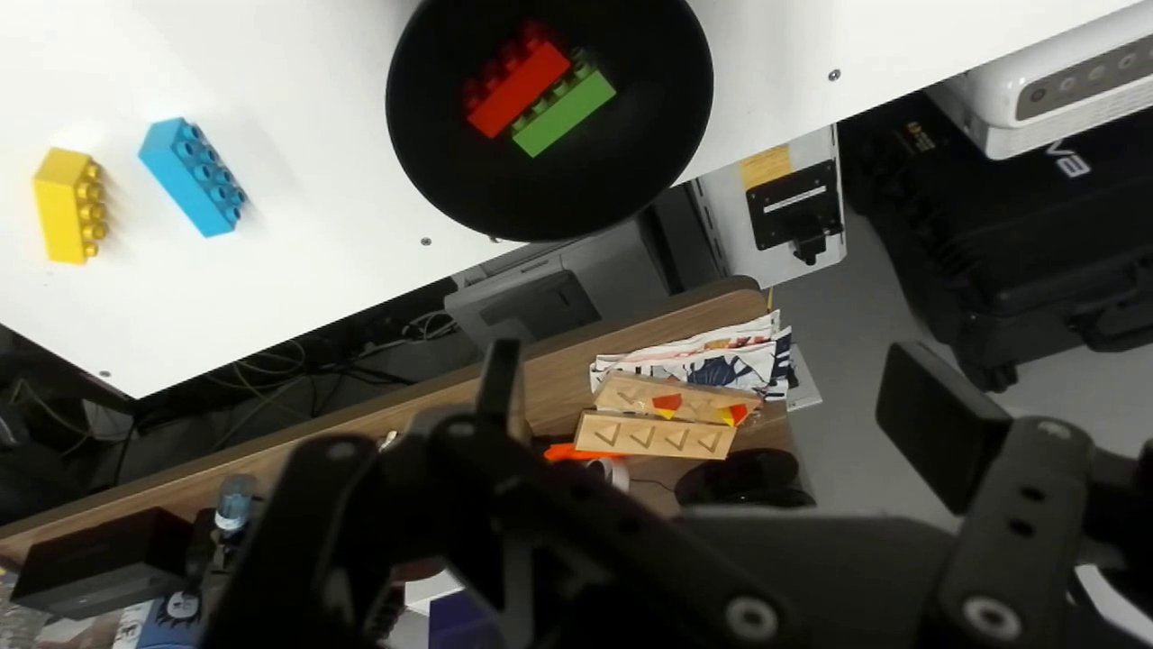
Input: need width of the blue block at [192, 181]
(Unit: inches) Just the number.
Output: 1.5
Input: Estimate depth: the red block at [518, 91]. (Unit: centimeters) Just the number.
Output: 36.4
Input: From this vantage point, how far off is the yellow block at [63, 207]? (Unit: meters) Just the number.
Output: 0.381
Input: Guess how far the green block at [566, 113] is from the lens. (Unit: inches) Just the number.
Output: 15.0
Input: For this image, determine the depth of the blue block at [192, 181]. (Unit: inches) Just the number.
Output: 15.0
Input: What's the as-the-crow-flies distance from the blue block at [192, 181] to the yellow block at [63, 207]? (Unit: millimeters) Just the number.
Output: 76
